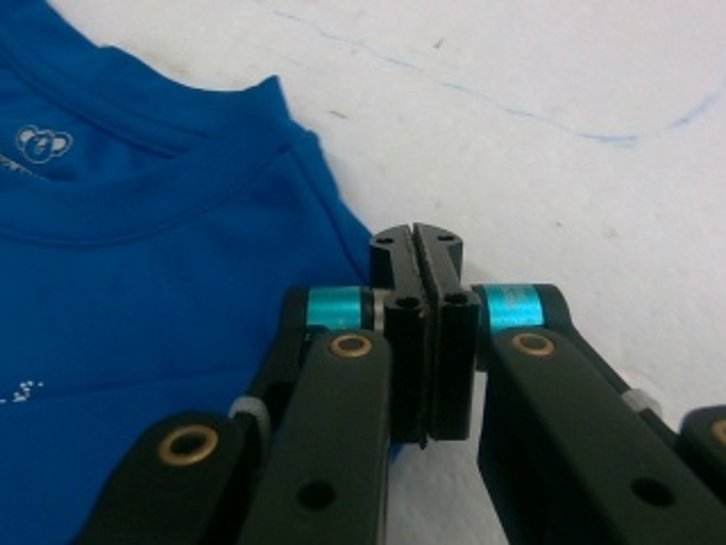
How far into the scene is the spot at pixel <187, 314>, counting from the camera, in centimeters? Around 11.4 centimeters.
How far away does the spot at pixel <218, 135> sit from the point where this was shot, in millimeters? Around 128 millimeters.
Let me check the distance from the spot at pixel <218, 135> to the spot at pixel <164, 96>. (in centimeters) Around 2.7 centimeters.
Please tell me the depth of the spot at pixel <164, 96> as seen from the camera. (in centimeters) Around 14.1 centimeters.
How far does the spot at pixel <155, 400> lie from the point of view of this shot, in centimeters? Around 10.7 centimeters.
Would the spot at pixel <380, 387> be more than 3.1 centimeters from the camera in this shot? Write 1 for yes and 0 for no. 1
